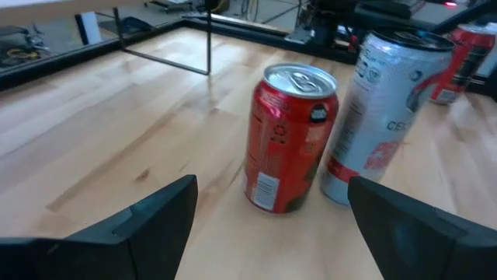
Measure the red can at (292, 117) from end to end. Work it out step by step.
True span ≈ 12.7 cm
Edges: (278, 213), (301, 64)
Span in the image = √((301 − 278)² + (213 − 64)²) = 151 px
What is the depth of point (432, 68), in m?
0.16
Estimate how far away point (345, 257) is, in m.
0.21
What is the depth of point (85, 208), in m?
0.22
